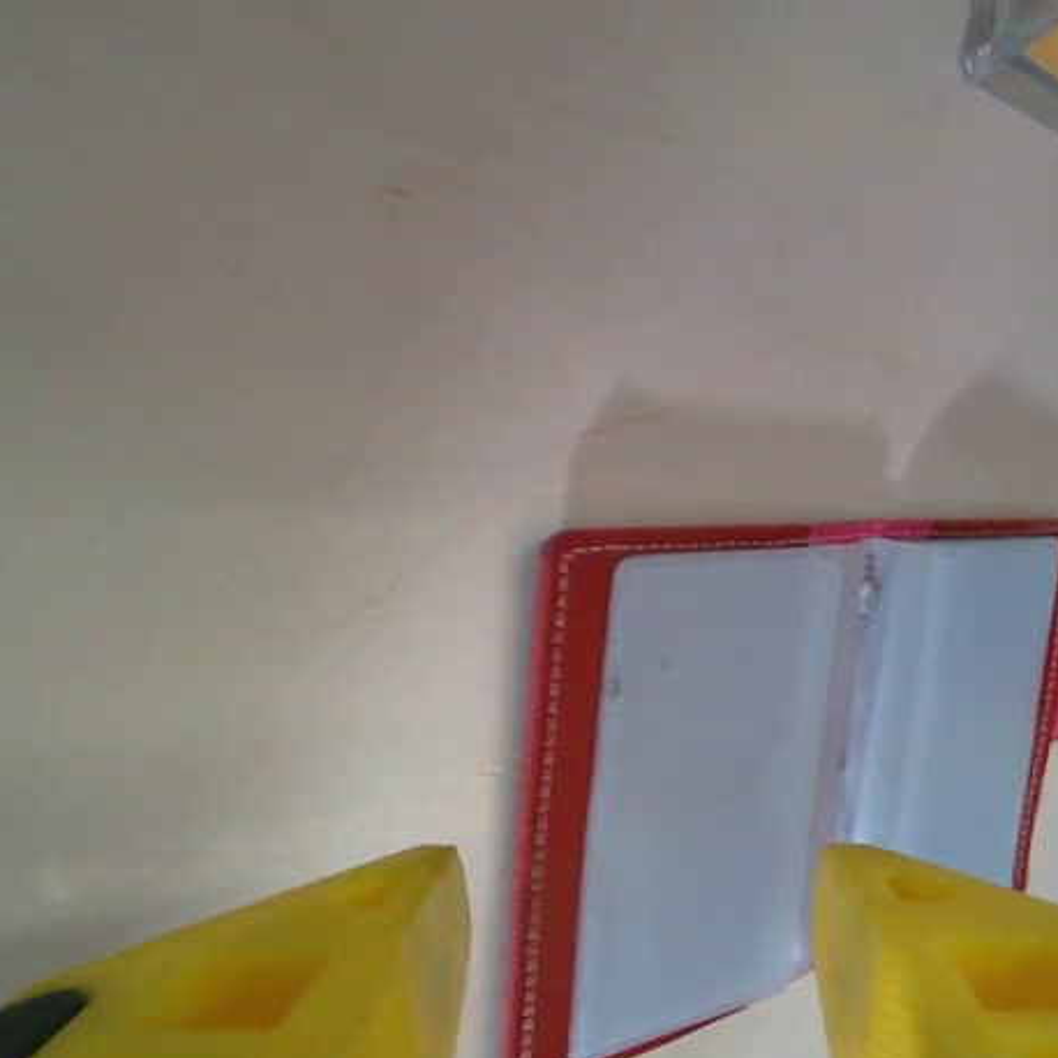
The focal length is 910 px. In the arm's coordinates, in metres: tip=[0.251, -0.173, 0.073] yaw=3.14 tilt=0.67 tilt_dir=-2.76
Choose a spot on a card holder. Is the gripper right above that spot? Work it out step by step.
Card holder: at (758, 694)
Where the gripper would land: (414, 720)
Error right in the image ≈ 0.063 m
Error up in the image ≈ -0.008 m (measured parallel to the ground, though from here the point appears above the landing spot)
Image right, in the arm's axes = (cos(yaw), sin(yaw)) = (cos(3.14), sin(3.14)) = (-1.000, 0.002)
Image up, in the arm's axes = (-sin(yaw), cos(yaw)) = (-0.002, -1.000)
Move = error right * image right + error up * image up = 0.063 * (-1.000, 0.002) + (-0.008) * (-0.002, -1.000) = (-0.063, 0.008) m
New position = tip + move = (0.251, -0.173) + (-0.063, 0.008) = (0.188, -0.165) m
Distance to move = sqrt((-0.063)^2 + 0.008^2) = 0.064 m
Lined up (within 0.02 m)? 0.064 >= 0.02, so no
